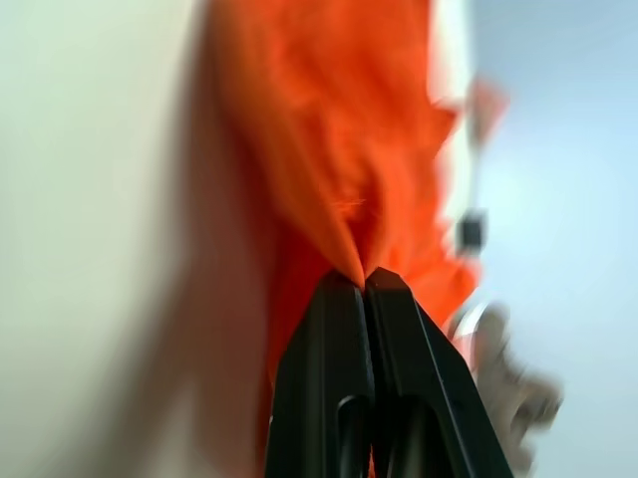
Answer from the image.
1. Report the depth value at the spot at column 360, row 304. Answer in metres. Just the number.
0.074
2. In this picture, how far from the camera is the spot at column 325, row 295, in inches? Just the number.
2.9
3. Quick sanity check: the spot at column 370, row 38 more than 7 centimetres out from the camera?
Yes.
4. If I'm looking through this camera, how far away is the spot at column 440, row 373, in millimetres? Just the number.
63
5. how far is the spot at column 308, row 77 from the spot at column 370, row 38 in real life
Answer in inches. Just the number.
1.7
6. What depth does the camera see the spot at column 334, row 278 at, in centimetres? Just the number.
8.0
